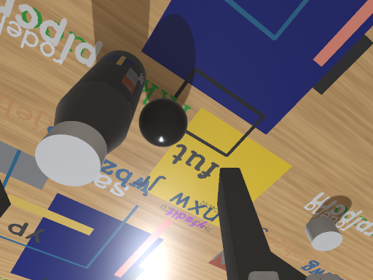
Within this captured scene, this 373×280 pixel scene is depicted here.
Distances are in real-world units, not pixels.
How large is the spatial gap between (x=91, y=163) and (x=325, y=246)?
313mm

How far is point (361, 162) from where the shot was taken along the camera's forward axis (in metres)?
0.288

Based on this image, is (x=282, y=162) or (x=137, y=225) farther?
(x=137, y=225)

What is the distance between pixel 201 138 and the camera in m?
0.272

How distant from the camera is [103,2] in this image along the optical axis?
0.207 metres

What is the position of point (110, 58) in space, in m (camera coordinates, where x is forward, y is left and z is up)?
(0.203, 0.057, 0.061)

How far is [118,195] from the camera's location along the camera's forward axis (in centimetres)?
31.0

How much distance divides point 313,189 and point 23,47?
32.1 cm

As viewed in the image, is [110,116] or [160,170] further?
[160,170]

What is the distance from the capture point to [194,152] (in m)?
0.280

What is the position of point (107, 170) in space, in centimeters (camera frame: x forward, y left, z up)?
(29.1, 8.5, -3.3)

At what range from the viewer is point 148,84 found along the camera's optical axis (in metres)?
0.241

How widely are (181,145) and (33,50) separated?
154mm

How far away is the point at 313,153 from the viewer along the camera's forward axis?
28.2cm

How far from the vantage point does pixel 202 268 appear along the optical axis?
384 mm

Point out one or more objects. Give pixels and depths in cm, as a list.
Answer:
- ball [163, 122]: 21.6 cm
- bottle [92, 119]: 13.7 cm
- cylinder [324, 234]: 31.5 cm

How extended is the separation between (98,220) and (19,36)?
0.215 metres

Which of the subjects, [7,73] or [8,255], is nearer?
[7,73]
